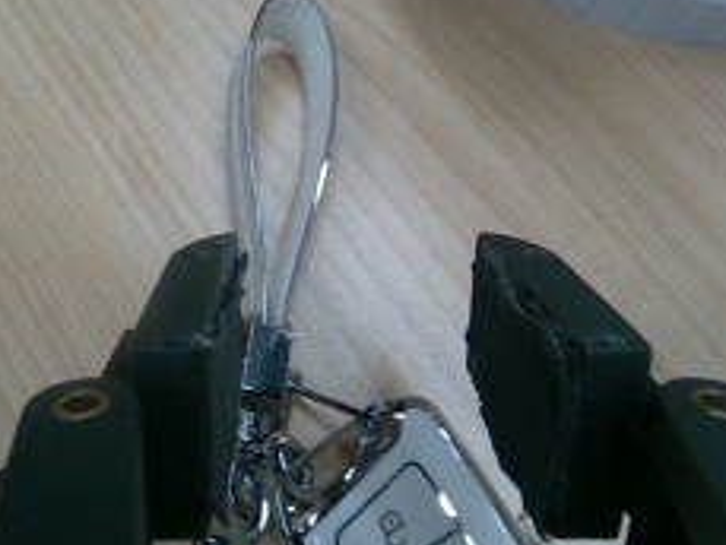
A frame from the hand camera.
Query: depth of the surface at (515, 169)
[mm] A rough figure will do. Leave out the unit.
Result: 162
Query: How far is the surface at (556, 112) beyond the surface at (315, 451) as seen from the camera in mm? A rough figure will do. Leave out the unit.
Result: 35
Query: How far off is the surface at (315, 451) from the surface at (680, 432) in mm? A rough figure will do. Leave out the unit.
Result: 79
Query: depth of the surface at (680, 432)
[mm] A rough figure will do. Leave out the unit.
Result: 68
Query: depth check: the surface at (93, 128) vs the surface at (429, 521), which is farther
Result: surface at (93, 128)
